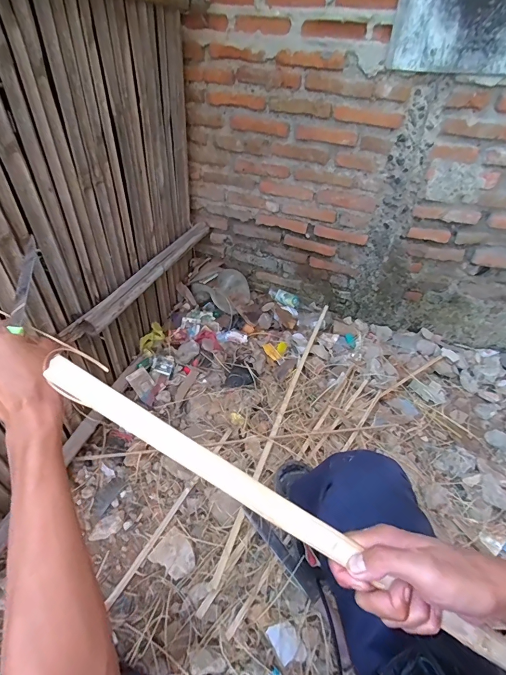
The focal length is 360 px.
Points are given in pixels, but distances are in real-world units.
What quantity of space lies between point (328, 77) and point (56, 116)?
84.5cm

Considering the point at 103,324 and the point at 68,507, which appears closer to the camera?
the point at 68,507

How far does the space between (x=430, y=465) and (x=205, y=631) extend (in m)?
0.812

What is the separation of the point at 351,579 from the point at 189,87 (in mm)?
1570

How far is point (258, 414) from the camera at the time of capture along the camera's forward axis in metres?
1.209

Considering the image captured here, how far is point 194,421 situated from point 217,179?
1.008m

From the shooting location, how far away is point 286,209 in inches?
57.39

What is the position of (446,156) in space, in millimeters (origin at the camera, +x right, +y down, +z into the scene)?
(637, -598, 1181)

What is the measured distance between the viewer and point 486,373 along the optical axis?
58.93 inches

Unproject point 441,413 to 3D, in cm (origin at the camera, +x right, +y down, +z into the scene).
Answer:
(70.0, 28.1, 133.5)

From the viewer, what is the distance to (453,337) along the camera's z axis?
5.253ft

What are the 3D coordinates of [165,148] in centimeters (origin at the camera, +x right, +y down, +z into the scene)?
(-29.8, -64.2, 120.0)

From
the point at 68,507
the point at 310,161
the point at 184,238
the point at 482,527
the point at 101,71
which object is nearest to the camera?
the point at 68,507

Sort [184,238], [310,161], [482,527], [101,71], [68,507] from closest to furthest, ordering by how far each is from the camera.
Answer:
1. [68,507]
2. [101,71]
3. [482,527]
4. [310,161]
5. [184,238]

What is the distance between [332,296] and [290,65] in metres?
0.873

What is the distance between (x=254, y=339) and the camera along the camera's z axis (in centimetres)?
144.7

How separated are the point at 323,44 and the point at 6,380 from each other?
130.1cm

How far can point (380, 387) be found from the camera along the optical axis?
1.352 meters

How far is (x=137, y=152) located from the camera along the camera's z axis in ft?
3.507

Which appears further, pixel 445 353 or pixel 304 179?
pixel 445 353

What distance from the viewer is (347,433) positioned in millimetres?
1175

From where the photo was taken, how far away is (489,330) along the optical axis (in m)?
1.557
